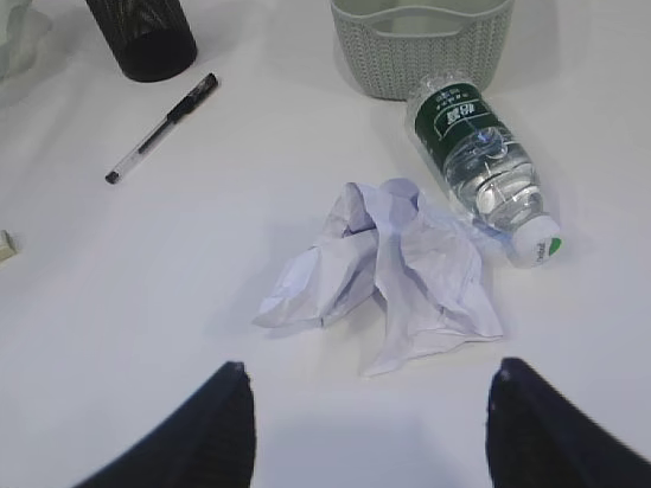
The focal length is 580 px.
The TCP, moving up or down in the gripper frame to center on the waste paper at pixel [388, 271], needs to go 8.8cm down.
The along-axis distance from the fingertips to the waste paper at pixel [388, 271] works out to 22.9cm.
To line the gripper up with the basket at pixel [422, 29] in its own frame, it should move 5.1cm to the right and 4.6cm up.
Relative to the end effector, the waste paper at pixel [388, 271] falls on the right.
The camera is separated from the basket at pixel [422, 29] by 45.4cm.
